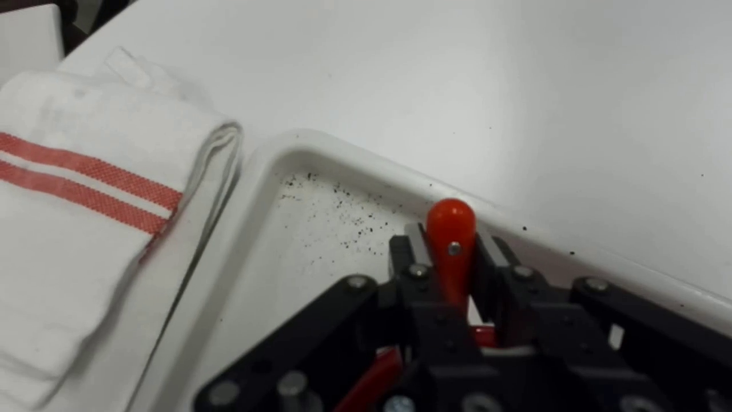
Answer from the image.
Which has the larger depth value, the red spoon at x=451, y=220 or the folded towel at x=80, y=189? folded towel
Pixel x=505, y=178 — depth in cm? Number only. 24.8
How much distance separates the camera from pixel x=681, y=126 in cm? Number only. 25.0
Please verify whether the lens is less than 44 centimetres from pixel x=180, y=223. yes
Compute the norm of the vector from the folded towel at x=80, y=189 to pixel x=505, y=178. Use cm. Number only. 22.4
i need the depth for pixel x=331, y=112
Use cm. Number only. 26.4
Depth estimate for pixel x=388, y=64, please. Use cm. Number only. 27.0
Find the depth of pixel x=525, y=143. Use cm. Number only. 25.3
